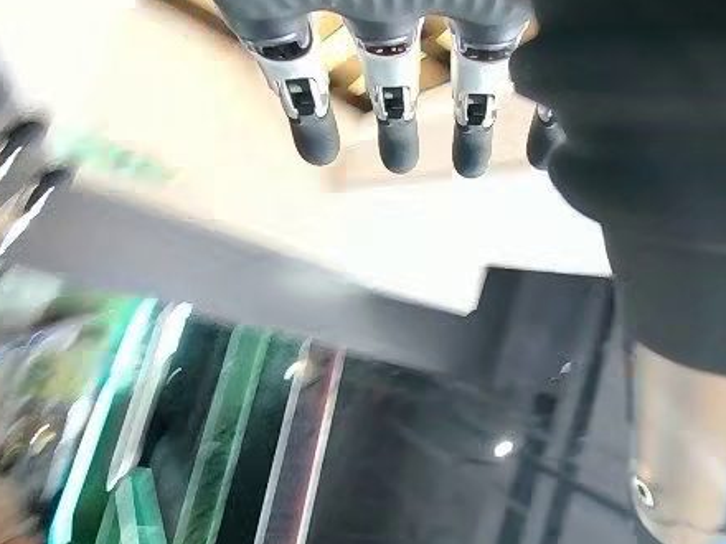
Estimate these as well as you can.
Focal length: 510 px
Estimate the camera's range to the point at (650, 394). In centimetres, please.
8.5 centimetres.

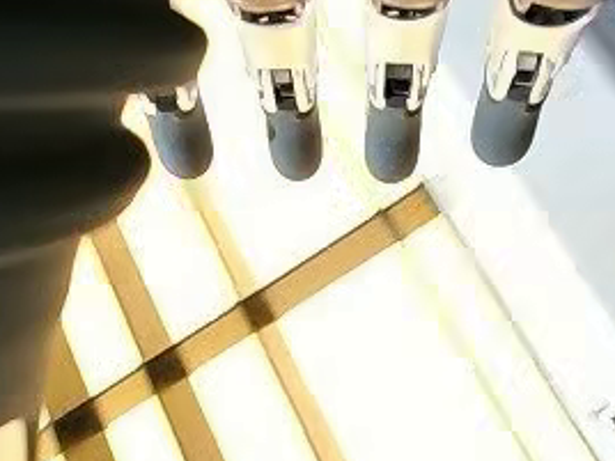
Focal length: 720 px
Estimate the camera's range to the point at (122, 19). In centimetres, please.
6.0 centimetres.

